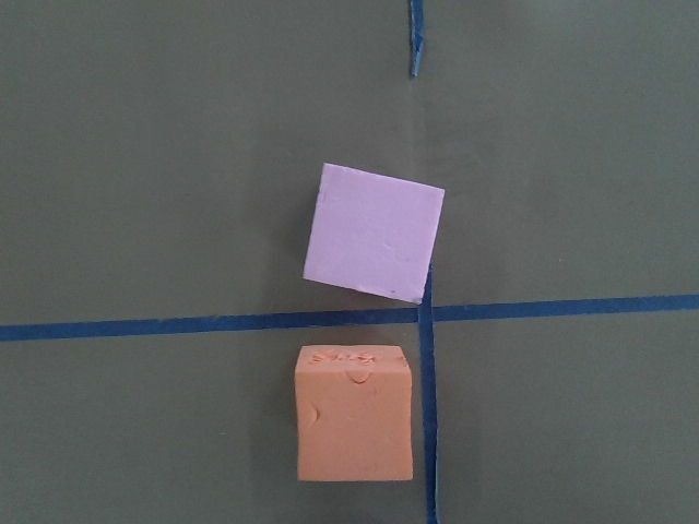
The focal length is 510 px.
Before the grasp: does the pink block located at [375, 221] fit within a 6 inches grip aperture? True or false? True
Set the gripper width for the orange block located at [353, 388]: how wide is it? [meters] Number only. 0.058
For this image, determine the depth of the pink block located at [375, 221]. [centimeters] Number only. 25.6
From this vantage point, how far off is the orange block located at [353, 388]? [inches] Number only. 10.2
